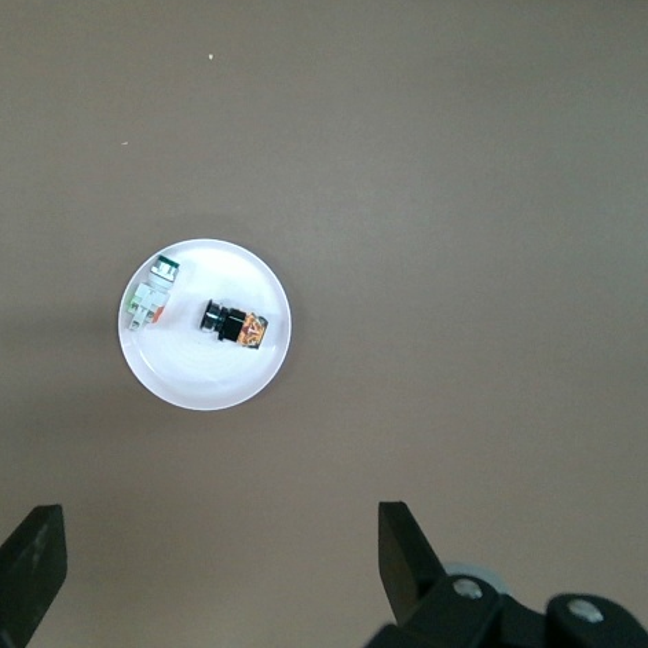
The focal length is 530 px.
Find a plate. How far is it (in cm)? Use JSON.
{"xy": [196, 372], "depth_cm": 59.2}
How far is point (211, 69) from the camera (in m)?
0.564
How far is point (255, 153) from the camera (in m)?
0.573
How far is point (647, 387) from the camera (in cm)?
60.9
